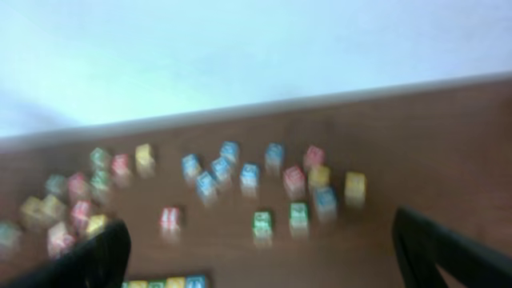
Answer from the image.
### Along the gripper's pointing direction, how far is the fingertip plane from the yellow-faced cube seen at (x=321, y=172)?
About 34.2 cm

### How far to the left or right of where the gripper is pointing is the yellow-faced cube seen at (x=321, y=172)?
12.2 cm to the right

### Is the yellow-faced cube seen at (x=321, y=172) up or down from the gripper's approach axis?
Down

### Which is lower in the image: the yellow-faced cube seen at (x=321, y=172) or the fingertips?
The fingertips

